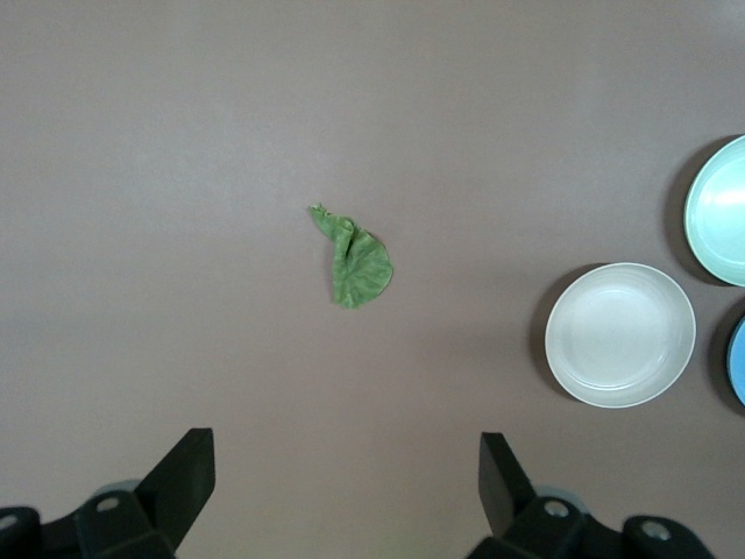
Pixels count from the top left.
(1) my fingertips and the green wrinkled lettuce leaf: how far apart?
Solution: 44.5 centimeters
